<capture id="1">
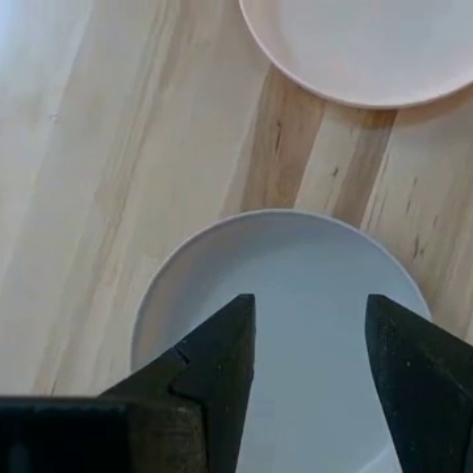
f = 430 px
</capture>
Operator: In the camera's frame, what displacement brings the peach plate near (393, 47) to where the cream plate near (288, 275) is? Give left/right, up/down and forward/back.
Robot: 6.7 centimeters to the left, then 14.5 centimeters down, then 0.3 centimeters forward
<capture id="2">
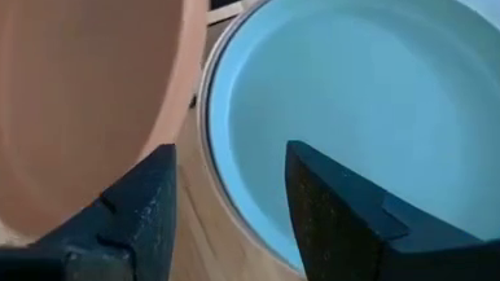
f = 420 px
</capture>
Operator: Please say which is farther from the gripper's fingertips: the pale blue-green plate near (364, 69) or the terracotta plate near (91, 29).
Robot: The pale blue-green plate
